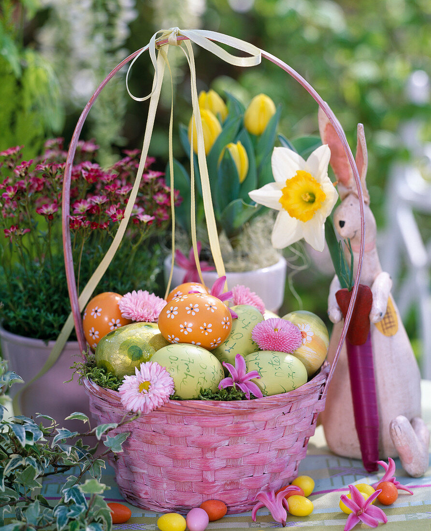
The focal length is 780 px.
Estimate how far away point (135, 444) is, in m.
0.617
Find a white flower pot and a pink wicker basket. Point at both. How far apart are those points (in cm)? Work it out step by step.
White flower pot: pixel (249, 279), depth: about 79.4 cm
Pink wicker basket: pixel (209, 428), depth: about 59.6 cm
Gap in the image plane: about 11.7 cm
Depth gap = 79.4 - 59.6 = 19.8 cm
Distance = sqrt(gap in the image plane^2 + depth gap^2) = sqrt(11.7^2 + 19.8^2) = 23.0 cm
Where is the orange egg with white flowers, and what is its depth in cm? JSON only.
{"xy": [195, 320], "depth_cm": 62.6}
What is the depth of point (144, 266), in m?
0.794
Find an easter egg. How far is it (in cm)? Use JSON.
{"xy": [190, 368], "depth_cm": 60.4}
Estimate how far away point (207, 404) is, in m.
0.585
